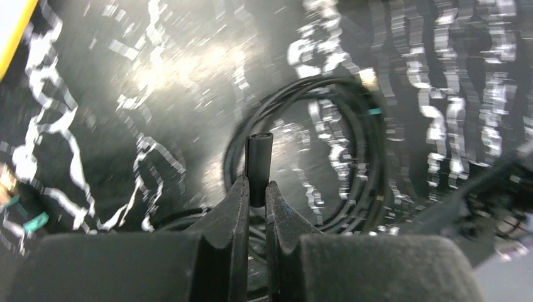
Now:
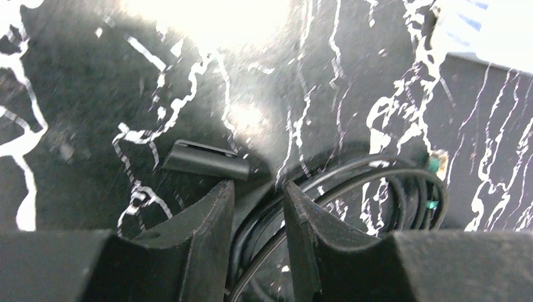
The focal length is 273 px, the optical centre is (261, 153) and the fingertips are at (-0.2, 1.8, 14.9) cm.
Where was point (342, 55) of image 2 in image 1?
[255, 17]
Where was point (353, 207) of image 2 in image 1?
[312, 130]
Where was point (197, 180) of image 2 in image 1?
[180, 126]
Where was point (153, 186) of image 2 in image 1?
[152, 135]
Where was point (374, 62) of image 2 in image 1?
[279, 17]
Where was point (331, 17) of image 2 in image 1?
out of view
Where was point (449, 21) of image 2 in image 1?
out of view
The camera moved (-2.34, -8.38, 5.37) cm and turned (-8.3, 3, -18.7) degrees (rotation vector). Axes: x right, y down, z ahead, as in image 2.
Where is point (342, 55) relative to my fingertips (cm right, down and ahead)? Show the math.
In image 1: (255, 17)
Lens distortion: small
Without the rotation = (255, 17) rotated by (8.3, -3, 18.7) degrees = (294, -32)
Disparity in y = -32 - 55 = -87 px
Pixels from centre = -32 - 153 = -185 px
Depth = (focal length · move down - pixels from centre · move ahead) / disparity = (273 · (-8.38) - (-185) · 5.37) / (-87) = (-2287.74 - (-993.45)) / (-87) = -1294.29 / (-87) = 14.9 cm
Right of the camera = (x - centre x) · depth / focal length = (342 - 261) · 14.9 / 273 = 4.4 cm
Down from the camera = (y - centre y) · depth / focal length = (55 - 153) · 14.9 / 273 = -5.3 cm
Offset = (right, down, depth) - fingertips = (4.4, -5.3, 14.9) - (-0.2, 1.8, 14.9) = (4.6, -7.1, 0.0) cm
Is that point where the fingertips would close? no
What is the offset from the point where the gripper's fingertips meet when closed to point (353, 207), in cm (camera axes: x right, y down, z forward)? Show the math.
In image 1: (312, 130)
Lens distortion: small
Without the rotation = (312, 130) rotated by (8.3, -3, 18.7) degrees = (310, 106)
Disparity in y = 106 - 207 = -101 px
Pixels from centre = 106 - 153 = -47 px
Depth = (focal length · move down - pixels from centre · move ahead) / disparity = (273 · (-8.38) - (-47) · 5.37) / (-101) = (-2287.74 - (-252.39)) / (-101) = -2035.35 / (-101) = 20.2 cm
Right of the camera = (x - centre x) · depth / focal length = (353 - 261) · 20.2 / 273 = 6.8 cm
Down from the camera = (y - centre y) · depth / focal length = (207 - 153) · 20.2 / 273 = 4.0 cm
Offset = (right, down, depth) - fingertips = (6.8, 4.0, 20.2) - (-0.2, 1.8, 14.9) = (7.0, 2.2, 5.3) cm
Is that point where the fingertips would close? no
